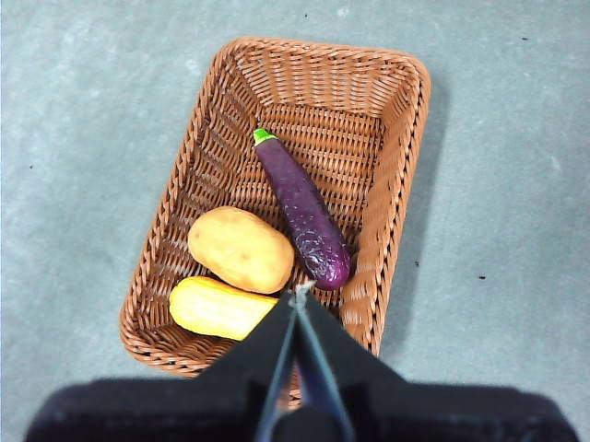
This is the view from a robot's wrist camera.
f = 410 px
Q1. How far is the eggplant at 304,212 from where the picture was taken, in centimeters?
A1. 33.2

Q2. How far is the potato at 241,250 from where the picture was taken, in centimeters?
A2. 30.8

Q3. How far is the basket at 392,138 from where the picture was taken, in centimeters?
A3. 36.3

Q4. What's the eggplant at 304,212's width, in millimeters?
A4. 34

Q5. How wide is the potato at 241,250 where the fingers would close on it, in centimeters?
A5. 5.6

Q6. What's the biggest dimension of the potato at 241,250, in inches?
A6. 3.4

